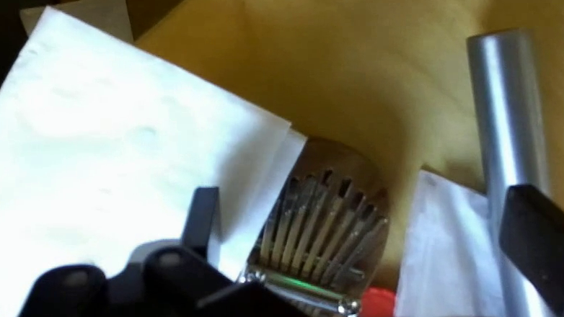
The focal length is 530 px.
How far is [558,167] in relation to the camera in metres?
0.208

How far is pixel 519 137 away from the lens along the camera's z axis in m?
0.181

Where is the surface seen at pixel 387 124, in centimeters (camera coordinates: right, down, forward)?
(3.8, -1.2, 19.2)

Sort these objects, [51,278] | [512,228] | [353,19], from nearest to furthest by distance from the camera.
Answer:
[51,278] < [512,228] < [353,19]

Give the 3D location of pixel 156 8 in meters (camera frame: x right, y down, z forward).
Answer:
(-0.215, -0.257, 0.889)

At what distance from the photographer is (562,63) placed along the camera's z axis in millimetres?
204

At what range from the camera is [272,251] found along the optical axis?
0.167 m

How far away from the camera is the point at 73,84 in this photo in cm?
15.7

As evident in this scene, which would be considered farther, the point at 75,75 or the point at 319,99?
the point at 319,99

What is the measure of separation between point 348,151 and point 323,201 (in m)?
0.019

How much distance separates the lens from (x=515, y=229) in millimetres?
156

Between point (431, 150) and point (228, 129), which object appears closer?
point (228, 129)

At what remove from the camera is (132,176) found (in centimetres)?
15.9

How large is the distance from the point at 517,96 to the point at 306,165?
0.076 metres

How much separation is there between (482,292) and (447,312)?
0.066 feet

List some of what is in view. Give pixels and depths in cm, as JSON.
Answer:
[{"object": "silver metal tube", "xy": [506, 121], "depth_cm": 18.1}, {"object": "white napkin", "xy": [89, 158], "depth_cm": 15.9}]

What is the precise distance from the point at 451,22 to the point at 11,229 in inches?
6.50

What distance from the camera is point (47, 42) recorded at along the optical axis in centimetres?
15.6
